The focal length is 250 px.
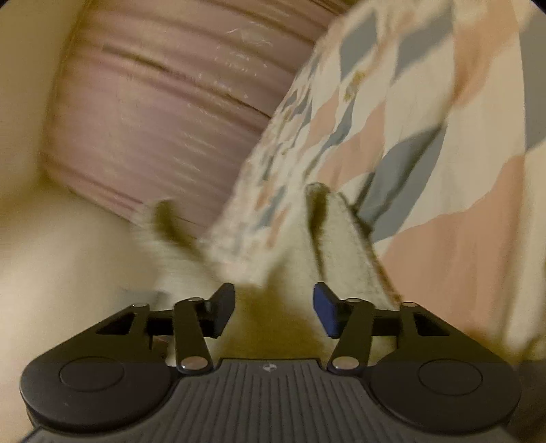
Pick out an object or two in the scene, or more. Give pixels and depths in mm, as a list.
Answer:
- quilt [443, 143]: 188 mm

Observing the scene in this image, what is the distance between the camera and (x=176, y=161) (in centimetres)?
200.5

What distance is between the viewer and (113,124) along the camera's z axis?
176.3cm

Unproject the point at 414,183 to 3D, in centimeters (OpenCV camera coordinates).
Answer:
(13.5, -4.7, 21.3)

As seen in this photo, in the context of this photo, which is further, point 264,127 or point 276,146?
point 264,127

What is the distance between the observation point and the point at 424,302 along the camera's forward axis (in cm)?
14.3

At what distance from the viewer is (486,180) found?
0.12 meters

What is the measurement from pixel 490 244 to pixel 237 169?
81.95 inches

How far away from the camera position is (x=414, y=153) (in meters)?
0.22

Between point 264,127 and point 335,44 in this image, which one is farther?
point 264,127

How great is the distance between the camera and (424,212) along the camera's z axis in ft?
0.59

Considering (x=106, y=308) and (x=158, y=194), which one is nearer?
(x=106, y=308)

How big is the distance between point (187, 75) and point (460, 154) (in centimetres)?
202.0

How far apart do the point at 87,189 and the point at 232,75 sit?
1.77m

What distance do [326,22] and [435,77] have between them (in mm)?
1873

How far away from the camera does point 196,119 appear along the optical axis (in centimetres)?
182.1

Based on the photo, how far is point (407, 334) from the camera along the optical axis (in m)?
0.07

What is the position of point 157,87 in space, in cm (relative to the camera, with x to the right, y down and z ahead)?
(-91.8, -115.6, 164.2)
